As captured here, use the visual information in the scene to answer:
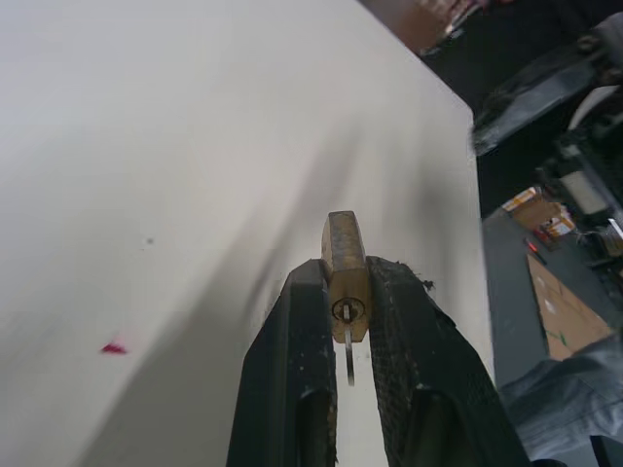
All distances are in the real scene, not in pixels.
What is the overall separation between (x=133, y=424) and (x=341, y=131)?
0.722ft

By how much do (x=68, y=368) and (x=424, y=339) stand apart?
3.71 inches

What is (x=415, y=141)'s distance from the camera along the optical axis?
1.119 feet

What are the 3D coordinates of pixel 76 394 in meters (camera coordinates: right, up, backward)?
(-0.062, -0.043, -0.101)

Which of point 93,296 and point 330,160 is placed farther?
point 330,160

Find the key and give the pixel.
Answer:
[348,354]

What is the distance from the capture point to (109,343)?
0.366 ft

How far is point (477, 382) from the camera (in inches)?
2.40

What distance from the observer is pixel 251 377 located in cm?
6.3

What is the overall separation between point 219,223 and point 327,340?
0.106 metres

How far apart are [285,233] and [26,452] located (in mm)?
119

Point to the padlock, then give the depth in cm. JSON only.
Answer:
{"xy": [345, 255], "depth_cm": 9.5}

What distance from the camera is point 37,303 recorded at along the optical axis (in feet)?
0.349

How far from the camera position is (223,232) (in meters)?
0.159

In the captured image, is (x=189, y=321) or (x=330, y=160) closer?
(x=189, y=321)

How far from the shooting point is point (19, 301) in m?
0.104

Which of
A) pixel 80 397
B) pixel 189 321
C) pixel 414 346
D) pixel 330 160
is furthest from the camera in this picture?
pixel 330 160

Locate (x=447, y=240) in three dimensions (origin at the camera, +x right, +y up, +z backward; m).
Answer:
(0.098, -0.005, -0.278)

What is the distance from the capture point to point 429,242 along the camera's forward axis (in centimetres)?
26.0
